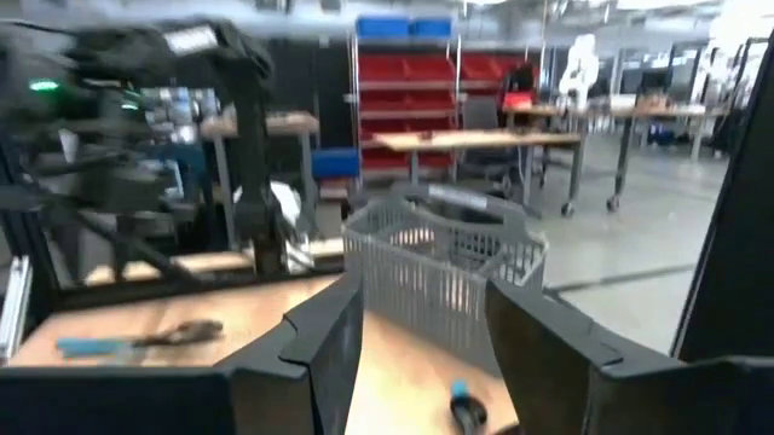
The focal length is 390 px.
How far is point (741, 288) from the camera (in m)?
1.233
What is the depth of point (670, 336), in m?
1.925
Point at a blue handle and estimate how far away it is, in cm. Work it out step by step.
Pixel: (76, 348)
Edge pixels: (57, 348), (125, 348)
Apparent size = 125 - 57 = 68 px
Physical size ~ 9.8 cm
Depth = focal length * physical size / apparent size = 390 * 9.8 / 68 = 56.2 cm
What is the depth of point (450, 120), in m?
4.625
